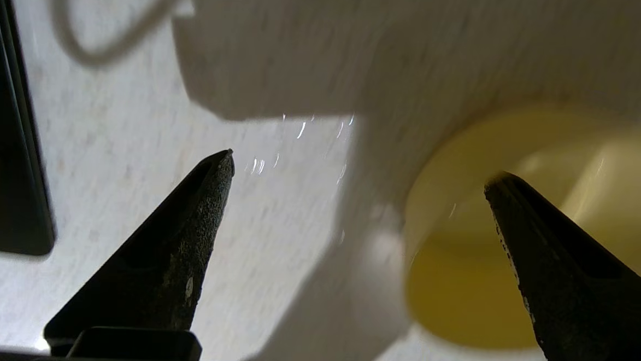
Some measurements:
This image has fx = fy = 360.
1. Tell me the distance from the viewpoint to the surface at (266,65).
14.2 centimeters
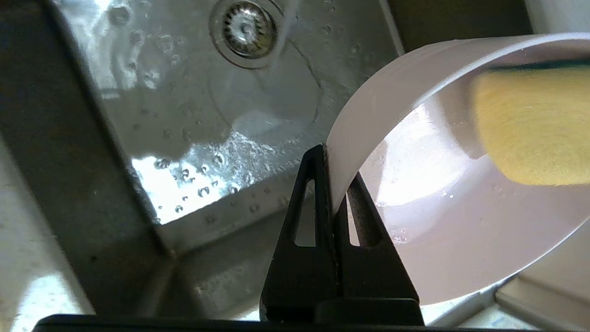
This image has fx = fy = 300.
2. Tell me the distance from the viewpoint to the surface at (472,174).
17.8 centimeters
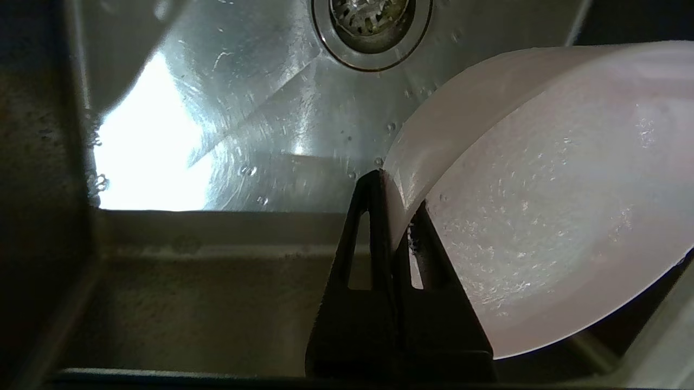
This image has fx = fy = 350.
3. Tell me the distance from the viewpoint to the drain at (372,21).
33.8 centimeters
